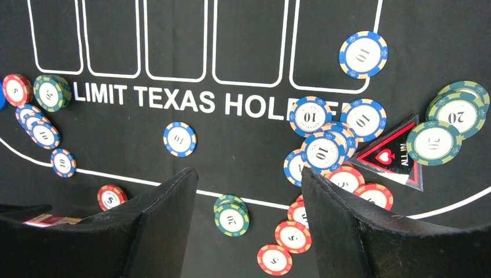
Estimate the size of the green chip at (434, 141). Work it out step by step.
Physical size ≈ 3.8 cm
Edge pixels: (434, 120), (434, 165)
Size in pixels = 165 - 120 = 45 px
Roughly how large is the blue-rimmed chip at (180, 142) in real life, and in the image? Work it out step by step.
Physical size ≈ 3.9 cm
Edge pixels: (180, 121), (180, 156)
Size in pixels = 156 - 121 = 35 px
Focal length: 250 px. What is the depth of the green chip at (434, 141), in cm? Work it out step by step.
Distance = focal length × physical size / size in pixels = 250 × 3.8 / 45 = 21.1 cm
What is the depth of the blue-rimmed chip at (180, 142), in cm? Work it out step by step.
Distance = focal length × physical size / size in pixels = 250 × 3.9 / 35 = 27.9 cm
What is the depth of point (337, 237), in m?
0.09
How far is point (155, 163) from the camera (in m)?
0.30
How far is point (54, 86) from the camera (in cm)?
28.7
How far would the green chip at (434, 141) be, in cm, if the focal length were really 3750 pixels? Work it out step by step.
Distance = focal length × physical size / size in pixels = 3750 × 3.8 / 45 = 316.7 cm
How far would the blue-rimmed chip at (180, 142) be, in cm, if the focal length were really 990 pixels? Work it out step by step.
Distance = focal length × physical size / size in pixels = 990 × 3.9 / 35 = 110.3 cm
